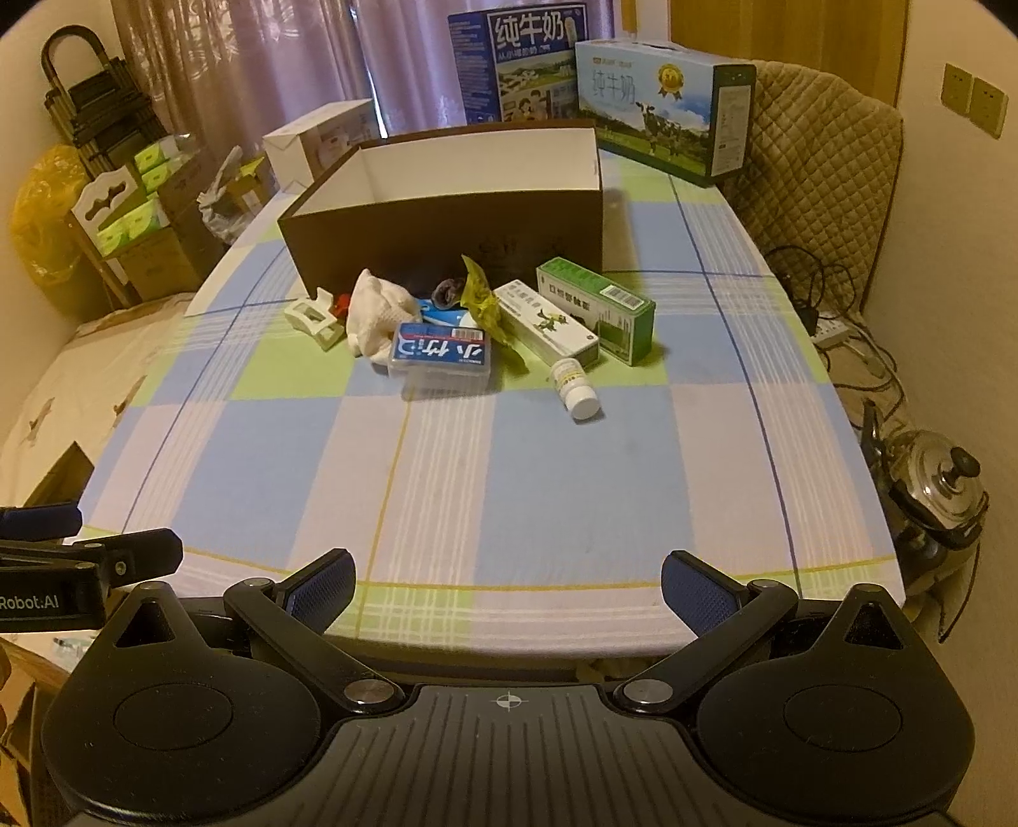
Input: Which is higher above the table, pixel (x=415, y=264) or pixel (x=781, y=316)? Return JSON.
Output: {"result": "pixel (x=415, y=264)"}
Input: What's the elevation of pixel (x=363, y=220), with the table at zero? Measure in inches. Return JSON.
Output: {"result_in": 4.0}
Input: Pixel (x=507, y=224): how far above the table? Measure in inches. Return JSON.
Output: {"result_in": 3.3}
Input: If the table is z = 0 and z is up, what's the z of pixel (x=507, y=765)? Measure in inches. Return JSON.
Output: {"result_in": 9.5}
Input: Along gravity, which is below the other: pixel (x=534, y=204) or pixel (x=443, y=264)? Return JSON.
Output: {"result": "pixel (x=443, y=264)"}
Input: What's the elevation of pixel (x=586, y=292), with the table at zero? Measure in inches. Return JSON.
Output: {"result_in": 2.0}
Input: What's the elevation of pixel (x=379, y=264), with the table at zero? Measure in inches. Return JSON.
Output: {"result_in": 1.8}
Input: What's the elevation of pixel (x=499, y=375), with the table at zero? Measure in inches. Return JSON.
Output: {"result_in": 0.0}
